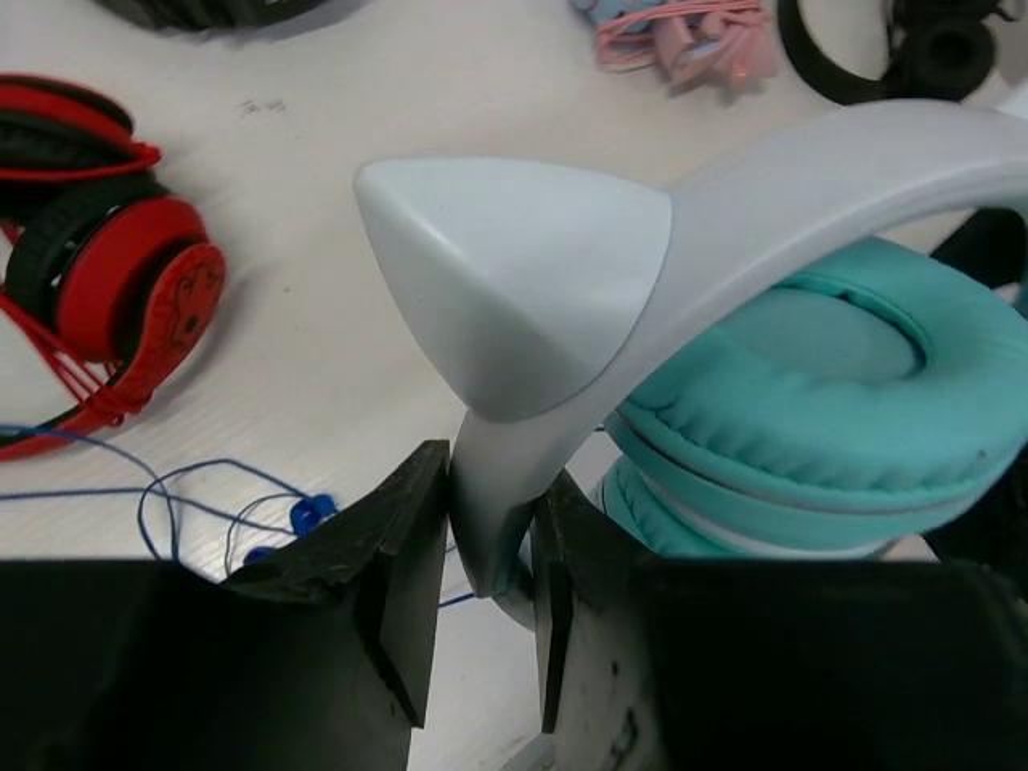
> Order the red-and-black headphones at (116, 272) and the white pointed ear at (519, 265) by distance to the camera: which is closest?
The white pointed ear.
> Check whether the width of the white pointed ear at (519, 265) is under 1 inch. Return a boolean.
False
